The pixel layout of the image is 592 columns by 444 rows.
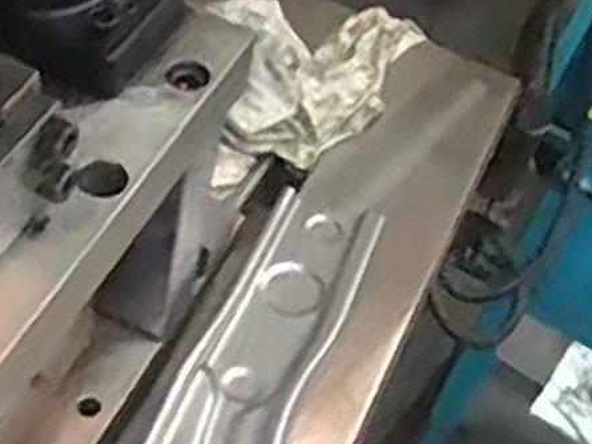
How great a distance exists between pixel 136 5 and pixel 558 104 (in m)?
0.547

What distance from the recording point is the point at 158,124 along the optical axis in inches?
18.25

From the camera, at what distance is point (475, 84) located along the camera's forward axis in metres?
0.862

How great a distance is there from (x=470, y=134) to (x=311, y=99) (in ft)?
0.466

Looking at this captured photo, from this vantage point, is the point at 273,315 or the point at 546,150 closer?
the point at 273,315

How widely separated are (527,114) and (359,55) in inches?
7.34

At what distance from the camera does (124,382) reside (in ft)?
1.966

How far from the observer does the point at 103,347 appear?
601mm

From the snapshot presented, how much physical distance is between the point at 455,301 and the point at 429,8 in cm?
165.4

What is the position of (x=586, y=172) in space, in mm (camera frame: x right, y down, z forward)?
(268, -47, 978)

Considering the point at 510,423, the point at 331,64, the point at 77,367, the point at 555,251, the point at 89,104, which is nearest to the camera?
the point at 89,104

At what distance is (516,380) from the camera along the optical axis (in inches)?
65.37

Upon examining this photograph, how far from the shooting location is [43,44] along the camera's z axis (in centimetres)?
45.0

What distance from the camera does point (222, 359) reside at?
0.642 metres

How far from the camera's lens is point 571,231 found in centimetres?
104.4

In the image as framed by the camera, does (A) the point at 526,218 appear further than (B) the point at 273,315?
Yes

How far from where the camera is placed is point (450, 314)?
966 millimetres

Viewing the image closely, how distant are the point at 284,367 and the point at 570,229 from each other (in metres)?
0.493

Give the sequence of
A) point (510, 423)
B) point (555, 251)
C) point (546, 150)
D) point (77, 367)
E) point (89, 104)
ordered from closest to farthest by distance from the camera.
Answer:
1. point (89, 104)
2. point (77, 367)
3. point (546, 150)
4. point (555, 251)
5. point (510, 423)

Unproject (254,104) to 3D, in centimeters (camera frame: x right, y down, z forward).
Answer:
(-2.9, -8.3, 73.2)

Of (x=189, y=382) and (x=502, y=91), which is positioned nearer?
(x=189, y=382)

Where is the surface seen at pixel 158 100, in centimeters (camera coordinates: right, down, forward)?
(-6.3, -5.6, 47.1)
